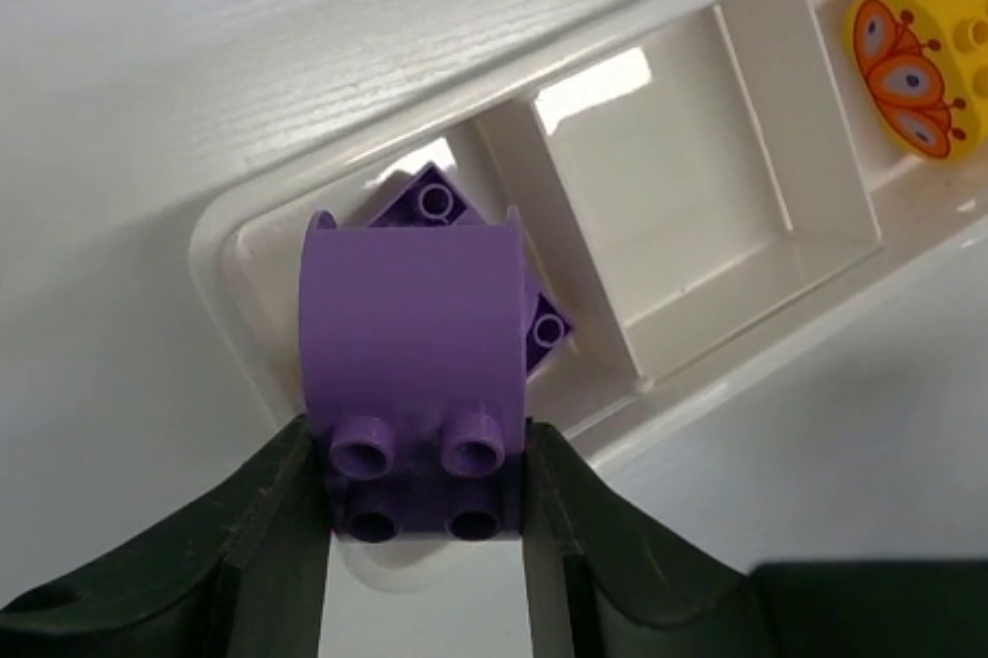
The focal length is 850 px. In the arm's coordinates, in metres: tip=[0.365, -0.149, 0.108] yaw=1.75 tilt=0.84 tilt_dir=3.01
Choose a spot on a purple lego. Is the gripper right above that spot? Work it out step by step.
Purple lego: pixel (410, 340)
Spot straight below the gripper: (427, 435)
Offset right in the image ≈ -0.008 m
Offset up in the image ≈ 0.019 m
Image right, in the arm's axes = (cos(yaw), sin(yaw)) = (cos(1.75), sin(1.75)) = (-0.178, 0.984)
Image up, in the arm's axes = (-sin(yaw), cos(yaw)) = (-0.984, -0.178)
Move = offset right × image right + offset up × image up = -0.008 × (-0.178, 0.984) + 0.019 × (-0.984, -0.178) = (-0.017, -0.011) m
Target = tip + move = (0.365, -0.149) + (-0.017, -0.011) = (0.348, -0.160) m
Length of the move = √((-0.017)² + (-0.011)²) = 0.02025 m
Lined up (within 0.02 m)? 0.02025 ≥ 0.02, so no
